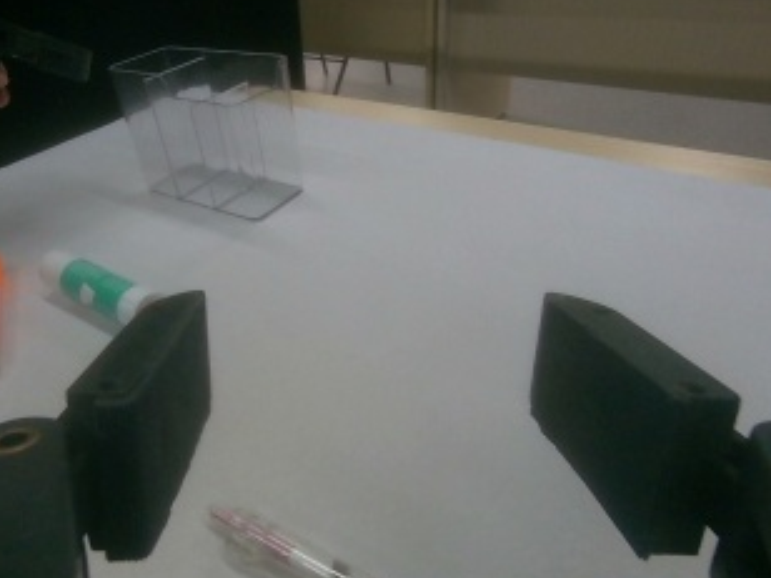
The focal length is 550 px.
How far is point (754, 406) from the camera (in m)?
0.229
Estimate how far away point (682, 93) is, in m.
1.436
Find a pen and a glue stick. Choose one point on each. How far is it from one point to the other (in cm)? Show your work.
Pen: pixel (266, 546), depth: about 19.7 cm
Glue stick: pixel (98, 289), depth: about 30.7 cm
Gap across the image: about 14.2 cm
Depth gap = 30.7 - 19.7 = 11.0 cm
Total distance = sqrt(gap across the image^2 + depth gap^2) = sqrt(14.2^2 + 11.0^2) = 18.0 cm
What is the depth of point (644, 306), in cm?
28.5
